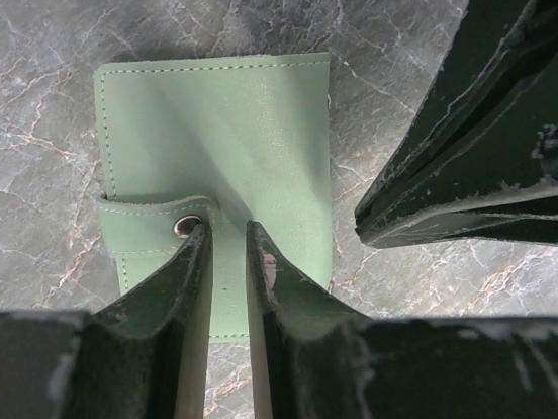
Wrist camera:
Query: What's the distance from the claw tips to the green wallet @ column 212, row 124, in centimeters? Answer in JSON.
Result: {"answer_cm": 3.7}
